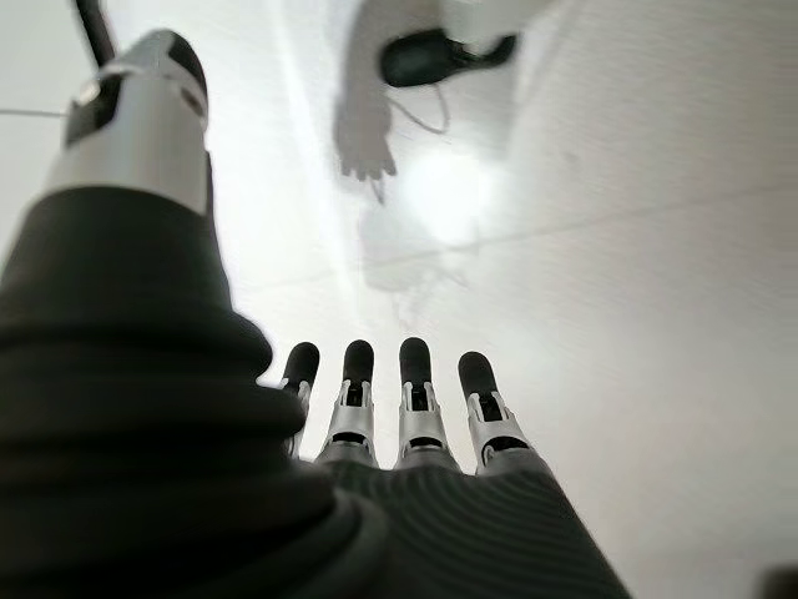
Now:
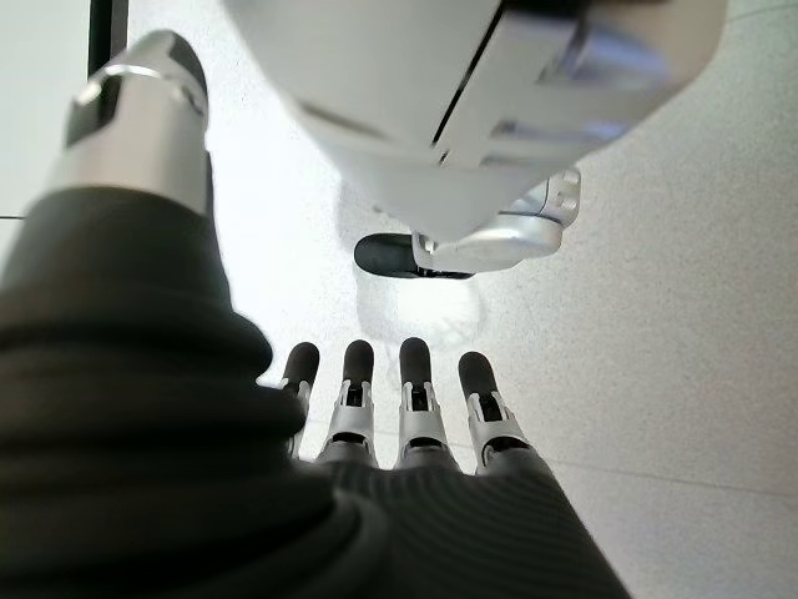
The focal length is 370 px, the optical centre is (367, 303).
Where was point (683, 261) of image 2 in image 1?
out of view
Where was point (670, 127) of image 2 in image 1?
out of view
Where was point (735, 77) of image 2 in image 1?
out of view
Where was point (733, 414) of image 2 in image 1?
out of view
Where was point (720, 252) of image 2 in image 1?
out of view
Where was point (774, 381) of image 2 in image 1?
out of view
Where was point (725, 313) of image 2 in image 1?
out of view
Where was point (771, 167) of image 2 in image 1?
out of view
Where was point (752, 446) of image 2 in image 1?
out of view
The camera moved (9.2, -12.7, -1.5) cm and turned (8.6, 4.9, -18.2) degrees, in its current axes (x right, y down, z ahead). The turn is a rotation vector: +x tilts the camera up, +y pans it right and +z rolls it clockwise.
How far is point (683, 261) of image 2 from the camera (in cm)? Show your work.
Match in image 1: out of view, so can't triangulate
Estimated depth ≈ 35.2 cm
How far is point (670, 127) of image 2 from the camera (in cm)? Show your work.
Match in image 1: out of view, so can't triangulate
Estimated depth ≈ 32.9 cm
